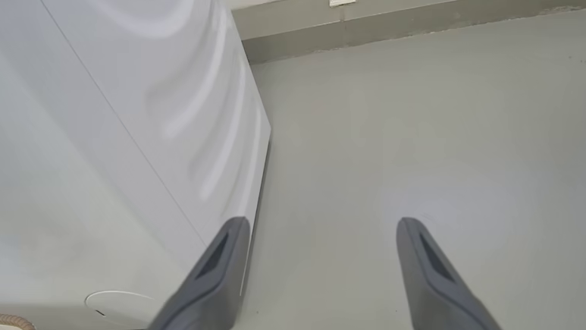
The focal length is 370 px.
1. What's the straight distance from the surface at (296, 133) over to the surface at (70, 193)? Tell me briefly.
19.6 inches
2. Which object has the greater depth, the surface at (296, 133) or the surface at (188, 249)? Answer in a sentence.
The more distant is the surface at (296, 133).
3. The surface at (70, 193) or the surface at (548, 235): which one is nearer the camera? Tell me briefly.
The surface at (70, 193), by the look of it.
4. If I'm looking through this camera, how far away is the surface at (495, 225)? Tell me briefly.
19.4 inches, roughly.
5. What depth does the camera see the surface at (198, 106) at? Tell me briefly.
Looks like 17.8 inches.
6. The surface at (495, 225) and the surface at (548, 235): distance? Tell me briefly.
approx 2.5 inches
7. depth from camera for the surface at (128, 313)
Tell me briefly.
Around 18.3 inches.
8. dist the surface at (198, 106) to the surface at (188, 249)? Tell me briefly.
Close to 6.6 inches.
